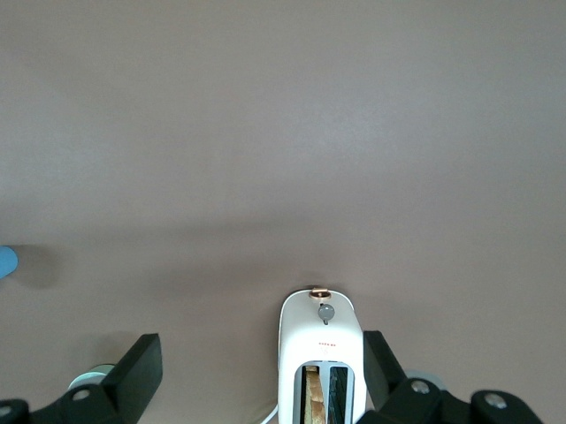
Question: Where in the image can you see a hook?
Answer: No hook in view, so I can't say.

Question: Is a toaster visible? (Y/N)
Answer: Y

